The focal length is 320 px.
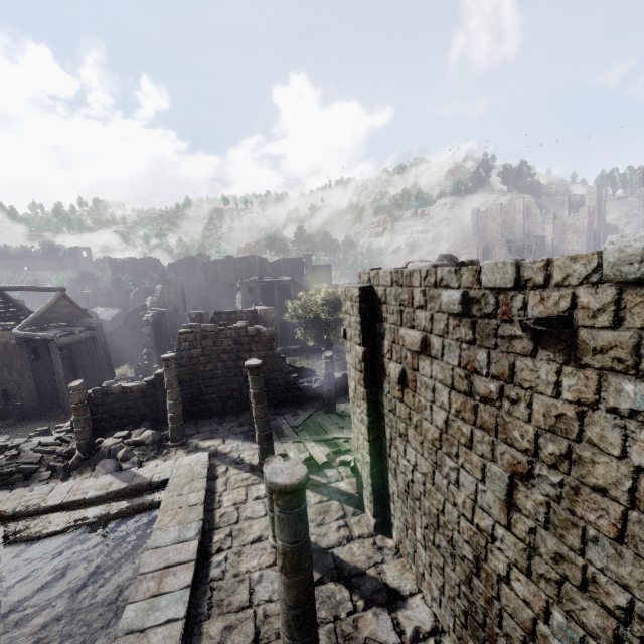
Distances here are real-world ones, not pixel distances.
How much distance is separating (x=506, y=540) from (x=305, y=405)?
1400 centimetres

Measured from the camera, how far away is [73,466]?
41.2ft

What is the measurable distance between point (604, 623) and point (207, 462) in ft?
36.5

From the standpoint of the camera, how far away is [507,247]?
189ft

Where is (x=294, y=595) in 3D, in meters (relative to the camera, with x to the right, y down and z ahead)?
(-0.40, 3.95, 4.65)

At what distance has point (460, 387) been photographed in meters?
5.12

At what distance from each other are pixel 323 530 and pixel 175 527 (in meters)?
3.96

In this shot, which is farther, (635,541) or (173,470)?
(173,470)

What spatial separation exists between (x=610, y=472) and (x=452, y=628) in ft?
16.4

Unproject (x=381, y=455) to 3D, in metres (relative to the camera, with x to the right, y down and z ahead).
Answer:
(1.56, 3.46, 8.37)

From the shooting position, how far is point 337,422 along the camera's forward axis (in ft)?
48.8

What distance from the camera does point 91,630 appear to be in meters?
6.71

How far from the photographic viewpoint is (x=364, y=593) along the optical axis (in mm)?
6957

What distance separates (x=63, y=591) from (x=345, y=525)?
6.94 meters

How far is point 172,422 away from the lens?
13.9 metres

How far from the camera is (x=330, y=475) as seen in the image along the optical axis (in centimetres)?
1117

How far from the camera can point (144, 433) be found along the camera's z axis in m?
14.0

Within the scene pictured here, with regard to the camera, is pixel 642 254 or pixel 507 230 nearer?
pixel 642 254

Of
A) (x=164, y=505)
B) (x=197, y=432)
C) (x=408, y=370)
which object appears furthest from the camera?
(x=197, y=432)

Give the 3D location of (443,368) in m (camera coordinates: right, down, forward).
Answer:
(2.07, 0.80, 5.50)

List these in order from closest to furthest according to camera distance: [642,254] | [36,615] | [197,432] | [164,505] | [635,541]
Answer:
[642,254] → [635,541] → [36,615] → [164,505] → [197,432]

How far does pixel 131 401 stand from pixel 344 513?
39.5 feet
